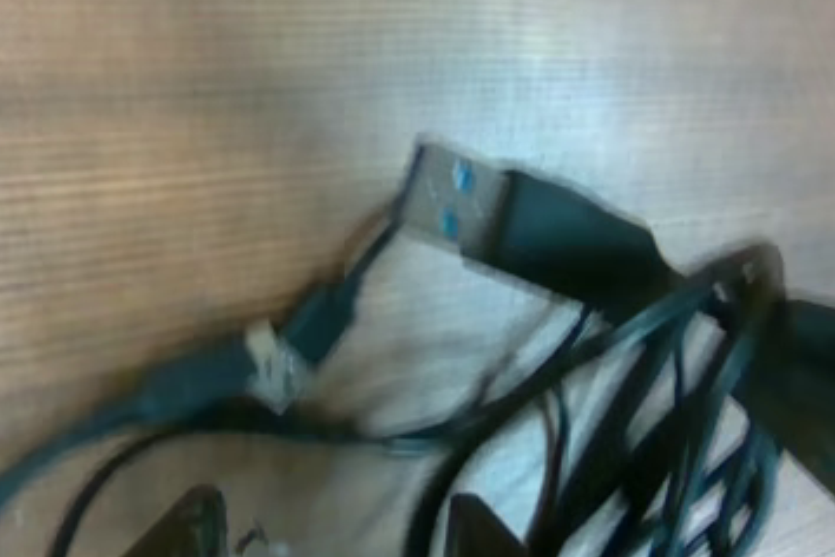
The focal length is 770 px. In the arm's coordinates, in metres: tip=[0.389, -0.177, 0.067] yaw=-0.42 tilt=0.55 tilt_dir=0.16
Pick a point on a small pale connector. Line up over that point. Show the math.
Small pale connector: pixel (277, 362)
Spot straight below the gripper: (173, 359)
Gap right in the picture ≈ 0.025 m
Gap up in the picture ≈ -0.004 m
Picture right, in the arm's axes = (cos(yaw), sin(yaw)) = (cos(-0.42), sin(-0.42)) = (0.913, -0.408)
Picture up, in the arm's axes = (-sin(yaw), cos(yaw)) = (0.408, 0.913)
Move = gap right × picture right + gap up × picture up = 0.025 × (0.913, -0.408) + (-0.004) × (0.408, 0.913) = (0.021, -0.014) m
New position = tip + move = (0.389, -0.177) + (0.021, -0.014) = (0.410, -0.191) m
Distance to move = √(0.021² + (-0.014)²) = 0.025 m
Lined up to begin with (within 0.02 m)? 0.025 ≥ 0.02, so no
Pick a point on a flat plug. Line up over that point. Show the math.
Flat plug: pixel (461, 204)
Spot straight below the gripper: (173, 359)
Gap right in the picture ≈ 0.019 m
Gap up in the picture ≈ 0.040 m
Picture right, in the arm's axes = (cos(yaw), sin(yaw)) = (cos(-0.42), sin(-0.42)) = (0.913, -0.408)
Picture up, in the arm's axes = (-sin(yaw), cos(yaw)) = (0.408, 0.913)
Move = gap right × picture right + gap up × picture up = 0.019 × (0.913, -0.408) + 0.040 × (0.408, 0.913) = (0.034, 0.029) m
New position = tip + move = (0.389, -0.177) + (0.034, 0.029) = (0.423, -0.148) m
Distance to move = √(0.034² + 0.029²) = 0.045 m
Lined up to begin with (within 0.02 m)? 0.045 ≥ 0.02, so no
